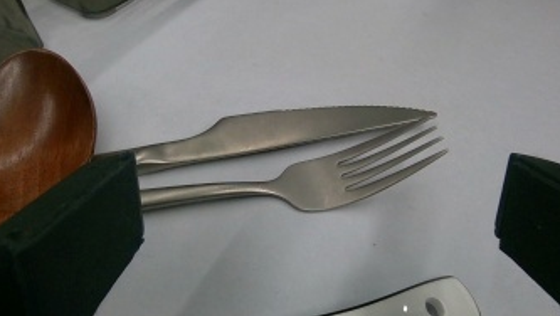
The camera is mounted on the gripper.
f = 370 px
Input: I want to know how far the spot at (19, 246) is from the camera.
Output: approximately 5.2cm
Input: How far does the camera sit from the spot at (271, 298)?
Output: approximately 12.1cm
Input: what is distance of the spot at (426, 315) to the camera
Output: approximately 10.9cm
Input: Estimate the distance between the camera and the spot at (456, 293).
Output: approximately 11.9cm
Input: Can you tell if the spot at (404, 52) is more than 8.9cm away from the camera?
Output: yes
